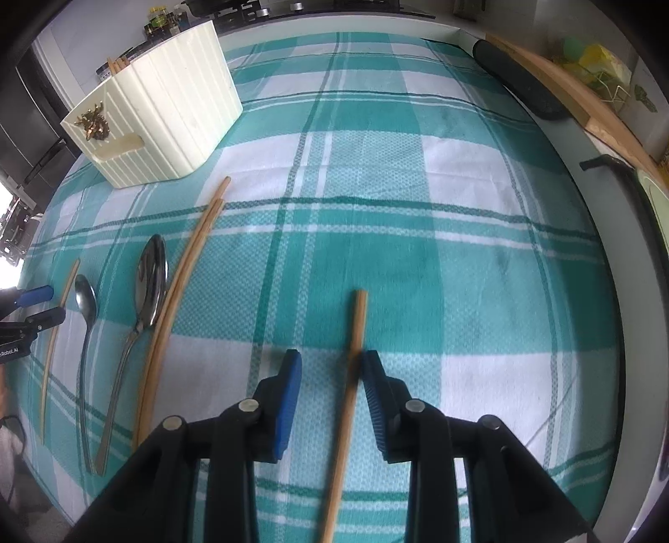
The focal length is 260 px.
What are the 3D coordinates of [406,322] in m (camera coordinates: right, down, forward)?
(0.040, 0.017, 0.130)

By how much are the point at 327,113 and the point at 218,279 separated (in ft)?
0.606

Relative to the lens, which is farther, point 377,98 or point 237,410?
point 377,98

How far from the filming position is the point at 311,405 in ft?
0.392

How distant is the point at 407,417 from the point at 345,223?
11.9 centimetres

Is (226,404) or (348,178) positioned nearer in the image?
(226,404)

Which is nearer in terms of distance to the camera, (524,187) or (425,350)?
(425,350)

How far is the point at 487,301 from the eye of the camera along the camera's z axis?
128mm

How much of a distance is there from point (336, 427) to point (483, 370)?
83mm

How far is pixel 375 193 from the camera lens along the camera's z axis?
6.45 inches

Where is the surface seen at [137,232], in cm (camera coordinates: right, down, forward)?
(-17.1, -5.0, 17.7)

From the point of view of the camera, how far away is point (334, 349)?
5.08 inches

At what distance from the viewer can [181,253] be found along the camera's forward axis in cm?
16.2

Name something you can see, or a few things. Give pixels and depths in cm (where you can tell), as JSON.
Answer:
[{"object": "cream ribbed utensil holder", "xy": [167, 113], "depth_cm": 13.4}, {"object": "wooden board", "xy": [586, 96]}]

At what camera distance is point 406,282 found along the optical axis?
138mm

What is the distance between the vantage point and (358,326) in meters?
0.131

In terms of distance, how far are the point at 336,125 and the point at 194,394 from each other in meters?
0.234

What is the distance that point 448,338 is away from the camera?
0.408ft
